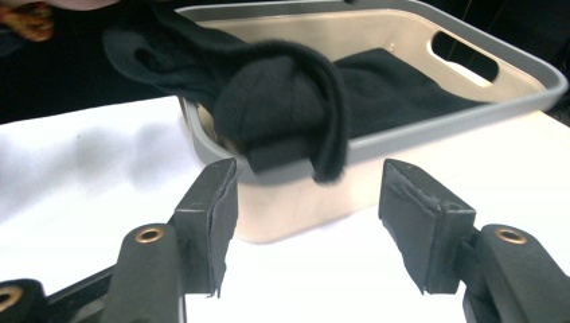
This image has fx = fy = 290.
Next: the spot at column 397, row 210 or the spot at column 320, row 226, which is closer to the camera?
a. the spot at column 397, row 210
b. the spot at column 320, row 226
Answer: a. the spot at column 397, row 210
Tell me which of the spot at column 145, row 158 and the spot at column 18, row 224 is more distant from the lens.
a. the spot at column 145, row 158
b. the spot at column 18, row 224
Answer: a. the spot at column 145, row 158
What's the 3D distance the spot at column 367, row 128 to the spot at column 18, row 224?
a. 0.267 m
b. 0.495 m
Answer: a. 0.267 m
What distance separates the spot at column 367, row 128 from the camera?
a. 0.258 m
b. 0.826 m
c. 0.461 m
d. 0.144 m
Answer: a. 0.258 m
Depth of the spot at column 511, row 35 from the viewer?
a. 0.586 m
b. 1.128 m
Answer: b. 1.128 m
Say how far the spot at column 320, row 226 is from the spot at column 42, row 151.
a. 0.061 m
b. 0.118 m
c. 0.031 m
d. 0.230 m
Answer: d. 0.230 m
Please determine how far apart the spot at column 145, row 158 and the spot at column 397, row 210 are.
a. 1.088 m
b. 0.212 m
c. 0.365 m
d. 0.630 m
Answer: b. 0.212 m
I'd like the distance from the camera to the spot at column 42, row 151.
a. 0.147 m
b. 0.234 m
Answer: b. 0.234 m
